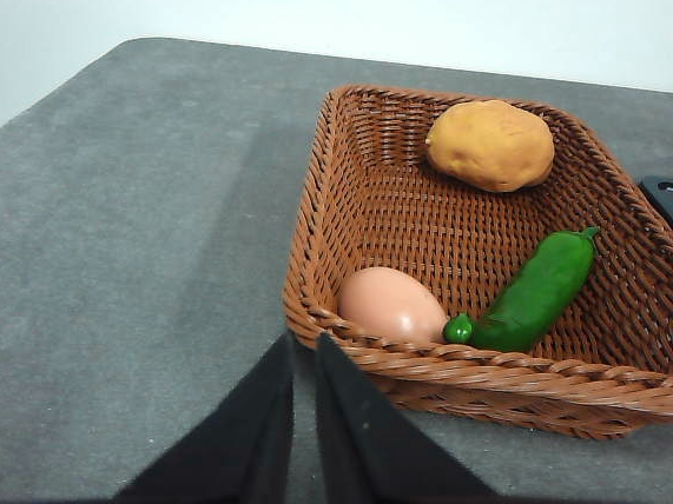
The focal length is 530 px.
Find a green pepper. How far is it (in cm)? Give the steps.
Position in the image: (532, 292)
Edges: (515, 276), (554, 321)
Apparent size = sqrt((554 - 515)^2 + (321 - 276)^2) = 60 px
Actual size ≈ 2.9 cm
Distance from the camera = focal length * actual size / apparent size = 530 * 2.9 / 60 = 25.6 cm
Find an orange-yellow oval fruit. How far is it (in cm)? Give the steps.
Position in the image: (490, 145)
Edges: (435, 120), (551, 171)
Apparent size = sqrt((551 - 435)^2 + (171 - 120)^2) = 127 px
Actual size ≈ 9.2 cm
Distance from the camera = focal length * actual size / apparent size = 530 * 9.2 / 127 = 38.4 cm
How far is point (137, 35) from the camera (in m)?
0.71
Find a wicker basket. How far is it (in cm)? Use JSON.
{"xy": [325, 192], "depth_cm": 29.8}
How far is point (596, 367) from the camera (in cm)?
19.7
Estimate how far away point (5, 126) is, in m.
0.46
